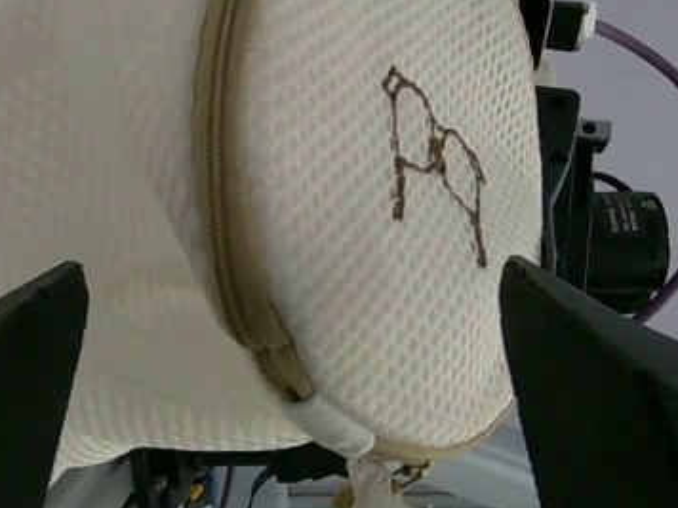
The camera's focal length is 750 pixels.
| the bag seen at (x=250, y=101) separation from fingertips (cm) | 3 |
